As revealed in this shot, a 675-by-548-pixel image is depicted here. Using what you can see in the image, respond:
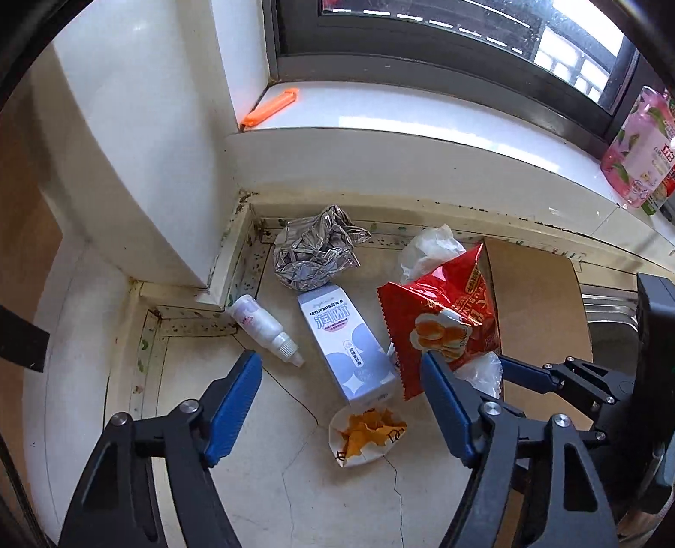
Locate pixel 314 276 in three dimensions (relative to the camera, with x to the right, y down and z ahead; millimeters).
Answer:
(-17, 2, 196)

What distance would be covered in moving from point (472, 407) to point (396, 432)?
119mm

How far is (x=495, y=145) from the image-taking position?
172mm

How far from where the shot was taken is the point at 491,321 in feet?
0.418

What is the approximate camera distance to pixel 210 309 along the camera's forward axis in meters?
0.184

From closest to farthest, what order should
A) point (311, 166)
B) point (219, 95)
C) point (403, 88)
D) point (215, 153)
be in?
1. point (219, 95)
2. point (215, 153)
3. point (311, 166)
4. point (403, 88)

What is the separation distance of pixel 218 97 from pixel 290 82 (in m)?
0.110

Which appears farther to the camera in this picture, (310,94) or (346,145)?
(310,94)

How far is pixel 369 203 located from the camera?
201mm

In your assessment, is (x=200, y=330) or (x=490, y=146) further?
(x=200, y=330)

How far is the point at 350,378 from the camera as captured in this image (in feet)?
0.491

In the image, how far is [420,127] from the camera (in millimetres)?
173

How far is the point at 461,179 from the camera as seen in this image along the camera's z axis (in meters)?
0.173

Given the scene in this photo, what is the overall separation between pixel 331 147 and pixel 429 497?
269 millimetres

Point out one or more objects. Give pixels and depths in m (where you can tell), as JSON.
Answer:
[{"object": "pink bottle", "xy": [639, 155]}, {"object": "white column", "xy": [146, 146], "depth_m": 0.093}, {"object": "white-and-blue box", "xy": [348, 348], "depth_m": 0.164}, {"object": "red snack bag", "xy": [442, 322]}, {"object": "small white bottle", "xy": [264, 328], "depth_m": 0.191}, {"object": "orange clip", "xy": [270, 110], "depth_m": 0.175}]

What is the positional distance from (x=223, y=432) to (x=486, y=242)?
259 mm

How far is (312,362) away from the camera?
19.6 cm

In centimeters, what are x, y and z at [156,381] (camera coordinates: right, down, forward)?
(-16.1, 9.3, 17.9)
